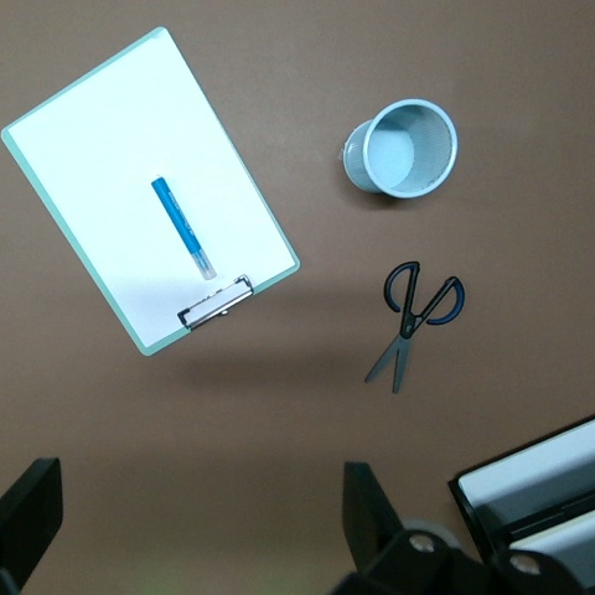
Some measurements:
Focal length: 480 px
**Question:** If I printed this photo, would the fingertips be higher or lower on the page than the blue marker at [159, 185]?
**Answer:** Lower.

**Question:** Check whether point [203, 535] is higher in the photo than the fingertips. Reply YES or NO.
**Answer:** NO.

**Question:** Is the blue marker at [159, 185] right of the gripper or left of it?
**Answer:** Left.

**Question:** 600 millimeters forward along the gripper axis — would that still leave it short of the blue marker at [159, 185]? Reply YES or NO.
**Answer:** NO.

